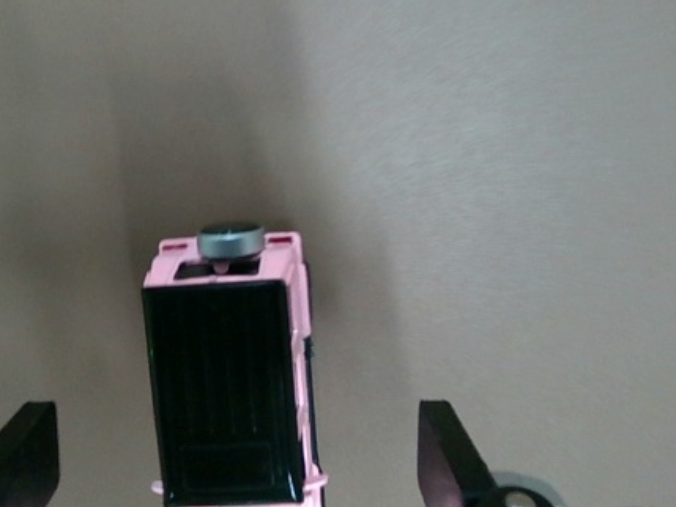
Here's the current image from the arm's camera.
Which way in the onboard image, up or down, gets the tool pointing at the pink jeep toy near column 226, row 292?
Up.
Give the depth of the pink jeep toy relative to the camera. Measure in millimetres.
Around 178 mm.
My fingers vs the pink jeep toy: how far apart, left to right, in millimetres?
Left 5 mm.
